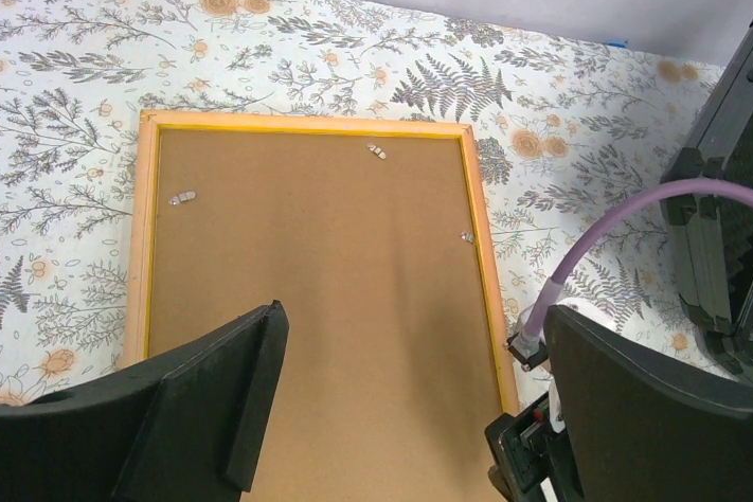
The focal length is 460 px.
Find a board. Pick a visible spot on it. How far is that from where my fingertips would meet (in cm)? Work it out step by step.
Where the fingertips would meet: pixel (414, 310), depth ≈ 14.9 cm
Board: pixel (320, 289), depth ≈ 43.0 cm
Forward = object depth − fingertip depth = 43.0 − 14.9 = 28.1 cm
Right of the fingertips ≈ -9.3 cm
Down from the fingertips ≈ 1.6 cm
Straight-line distance = √(forward² + right² + down²) = √(28.1² + (-9.3)² + 1.6²) = 29.6 cm
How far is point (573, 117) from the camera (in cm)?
58.6
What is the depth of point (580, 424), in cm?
11.7
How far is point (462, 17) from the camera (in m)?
0.59
